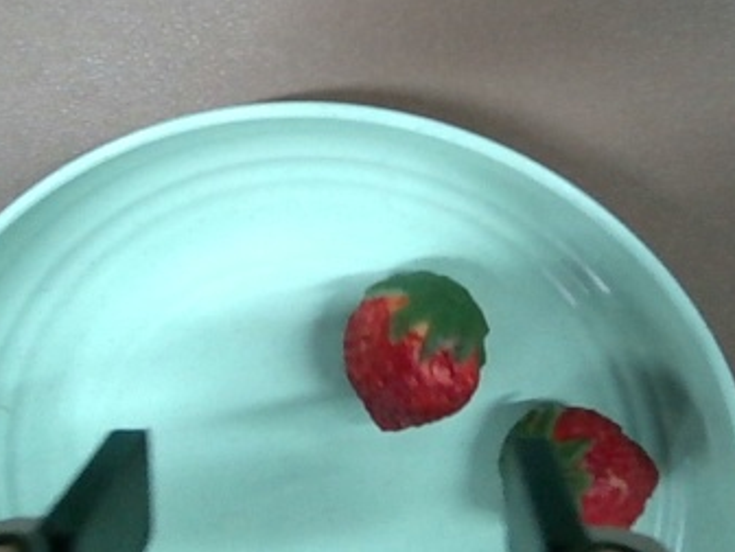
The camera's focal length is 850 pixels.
<question>distance left right from fingers to the plate at (114, 305), in centimetres?</question>
<answer>left by 5.3 centimetres</answer>
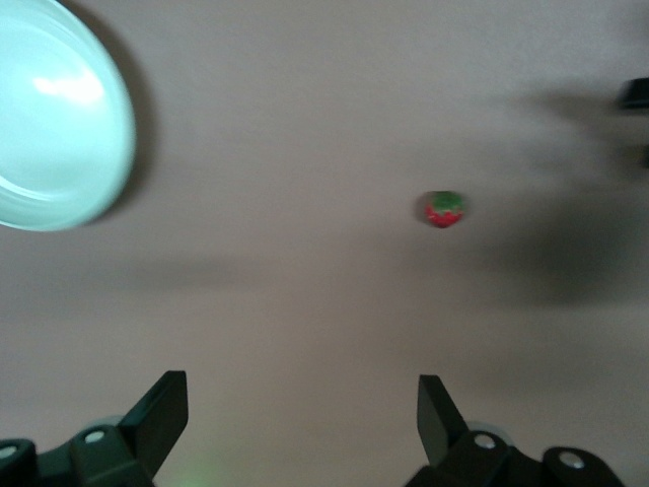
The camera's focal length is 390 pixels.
<question>distance left right from fingers to the strawberry, in centimetres?</question>
<answer>right by 11.4 centimetres</answer>
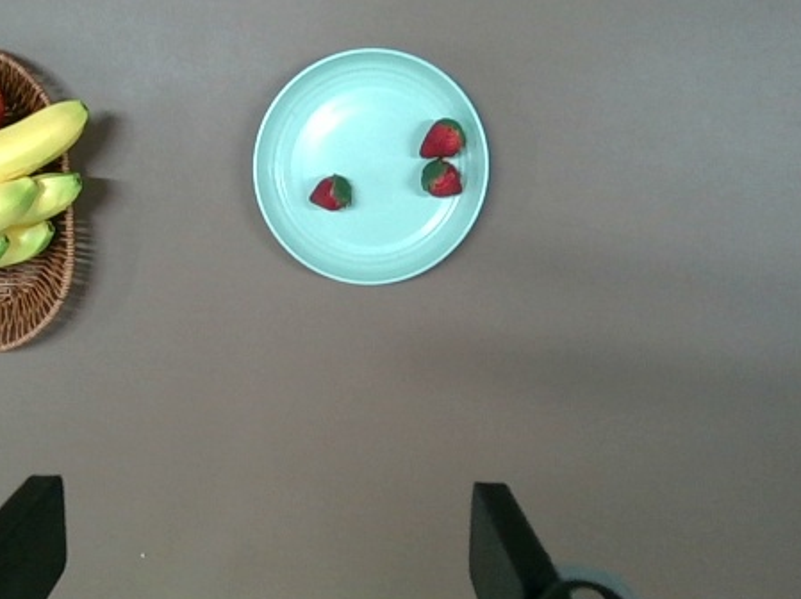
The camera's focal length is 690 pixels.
<question>distance left right from fingers to the berries, in centimetres?</question>
<answer>right by 2.7 centimetres</answer>
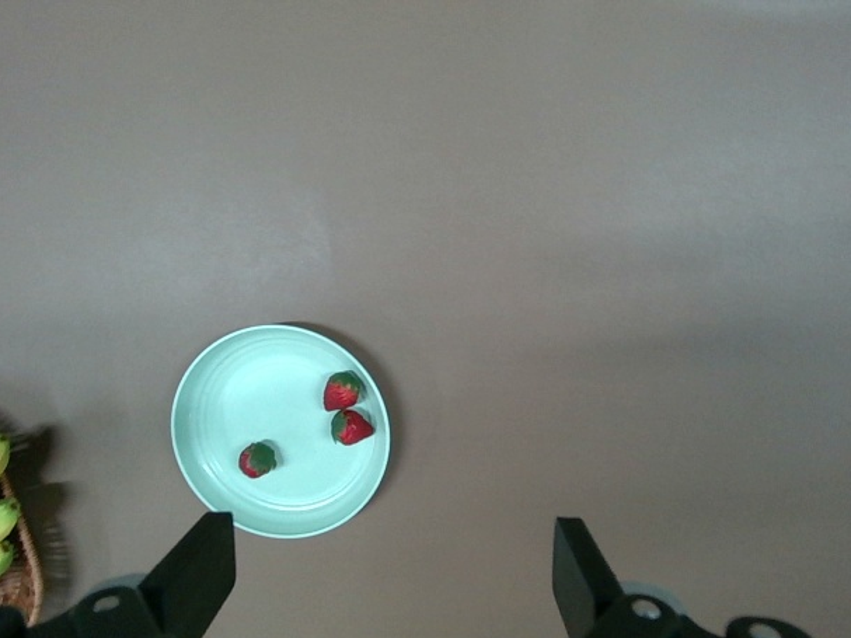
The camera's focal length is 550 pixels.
<question>distance left right from fingers to the plate at (244, 386), in centimetres?</question>
<answer>left by 15.9 centimetres</answer>
